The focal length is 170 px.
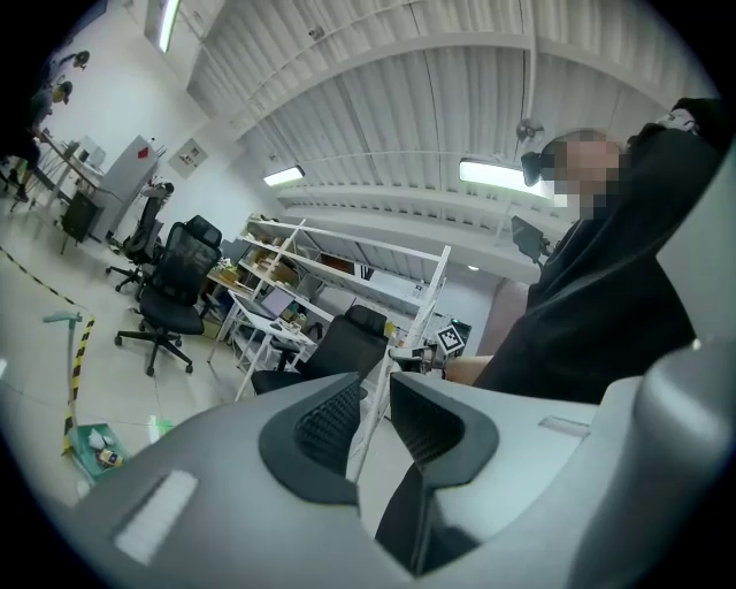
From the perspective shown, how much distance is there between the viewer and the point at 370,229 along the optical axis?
2.803 m

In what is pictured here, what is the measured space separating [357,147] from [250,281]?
2538 mm

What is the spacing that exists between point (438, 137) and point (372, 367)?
2233 mm

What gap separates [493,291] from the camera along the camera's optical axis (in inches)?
256.14

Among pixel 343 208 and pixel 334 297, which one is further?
pixel 334 297

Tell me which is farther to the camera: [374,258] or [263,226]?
[263,226]

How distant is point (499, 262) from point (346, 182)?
8.606ft

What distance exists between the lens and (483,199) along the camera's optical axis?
1721 mm

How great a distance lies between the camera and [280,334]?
1122mm

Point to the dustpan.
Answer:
[97, 446]

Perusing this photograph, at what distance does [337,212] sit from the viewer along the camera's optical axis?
3.197 metres

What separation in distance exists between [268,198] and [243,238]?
134.5 centimetres

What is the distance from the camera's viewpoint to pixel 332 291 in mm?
3852

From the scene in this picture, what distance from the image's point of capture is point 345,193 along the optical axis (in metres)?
2.632

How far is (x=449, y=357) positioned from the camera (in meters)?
0.410

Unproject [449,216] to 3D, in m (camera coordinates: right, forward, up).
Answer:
(1.140, 2.264, 1.083)

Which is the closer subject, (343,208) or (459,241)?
(459,241)

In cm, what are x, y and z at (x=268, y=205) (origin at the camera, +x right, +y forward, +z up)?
(-240.4, 353.5, 205.7)
